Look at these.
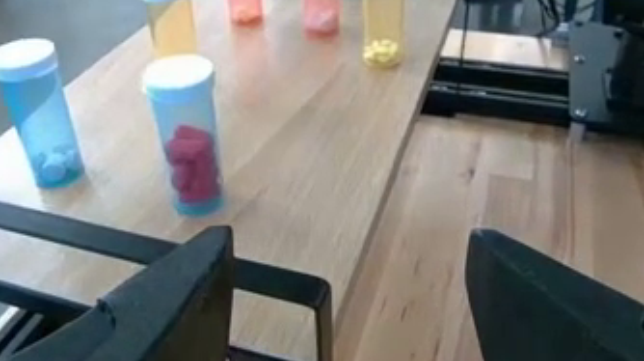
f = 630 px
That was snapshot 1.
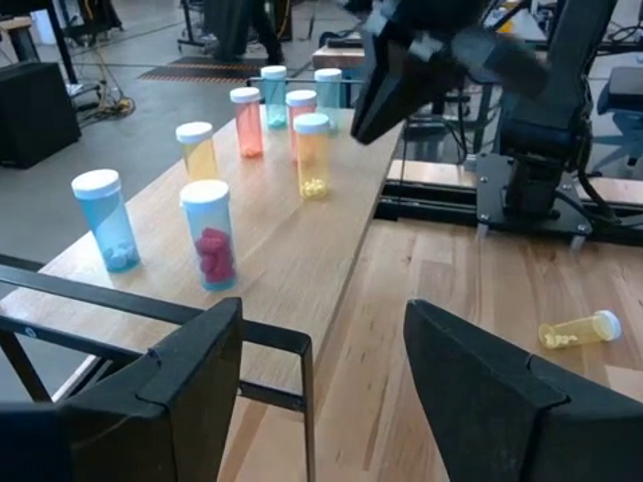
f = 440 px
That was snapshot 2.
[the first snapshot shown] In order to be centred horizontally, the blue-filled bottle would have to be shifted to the right.
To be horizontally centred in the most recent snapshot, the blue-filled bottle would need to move right.
